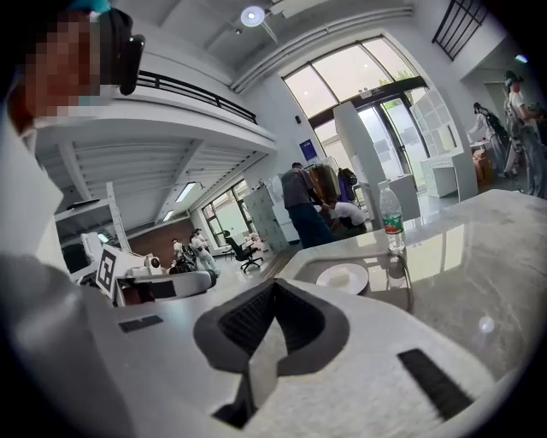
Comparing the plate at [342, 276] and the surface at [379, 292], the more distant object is the plate at [342, 276].
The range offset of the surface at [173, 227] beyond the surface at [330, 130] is 173 cm.
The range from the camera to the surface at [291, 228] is 315 cm.
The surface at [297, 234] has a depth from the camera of 315 cm.
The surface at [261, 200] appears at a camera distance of 334 cm.
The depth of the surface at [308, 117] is 291 cm.
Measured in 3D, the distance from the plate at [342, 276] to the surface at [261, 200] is 309 cm.
